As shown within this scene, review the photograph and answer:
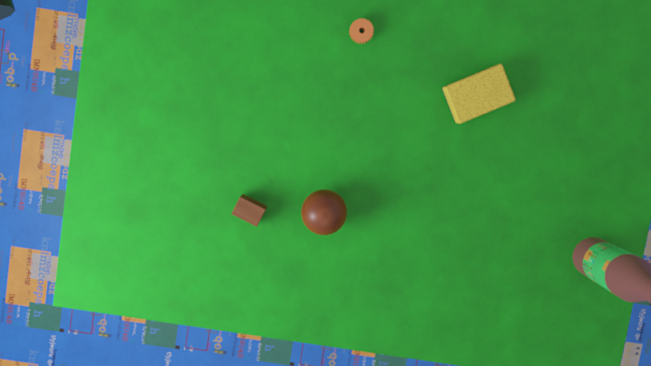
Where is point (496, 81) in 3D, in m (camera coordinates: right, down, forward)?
(0.245, -0.145, 0.934)

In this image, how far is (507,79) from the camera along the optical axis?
93.4 cm

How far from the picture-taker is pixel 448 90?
3.068ft

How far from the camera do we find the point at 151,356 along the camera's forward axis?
181.6cm

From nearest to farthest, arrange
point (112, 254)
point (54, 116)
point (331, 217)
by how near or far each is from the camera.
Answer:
point (331, 217) → point (112, 254) → point (54, 116)

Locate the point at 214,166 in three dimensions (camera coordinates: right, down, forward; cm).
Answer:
(-16.5, -2.5, 97.8)

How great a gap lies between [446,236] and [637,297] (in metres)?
0.276

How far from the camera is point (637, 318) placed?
5.920ft

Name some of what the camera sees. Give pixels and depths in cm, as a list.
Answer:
- ball [323,212]: 91.8 cm
- bottle [625,274]: 83.8 cm
- gear [363,26]: 93.7 cm
- block [249,210]: 95.3 cm

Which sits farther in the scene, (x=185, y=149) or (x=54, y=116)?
(x=54, y=116)

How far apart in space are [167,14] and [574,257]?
703 millimetres

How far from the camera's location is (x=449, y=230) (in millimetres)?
989

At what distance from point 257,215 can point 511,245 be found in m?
0.386

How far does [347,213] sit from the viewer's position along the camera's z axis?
3.234 feet

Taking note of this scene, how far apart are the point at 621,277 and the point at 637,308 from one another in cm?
109.5

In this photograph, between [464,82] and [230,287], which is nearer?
[464,82]

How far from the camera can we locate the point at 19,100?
173.6cm

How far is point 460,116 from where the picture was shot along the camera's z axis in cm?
94.0
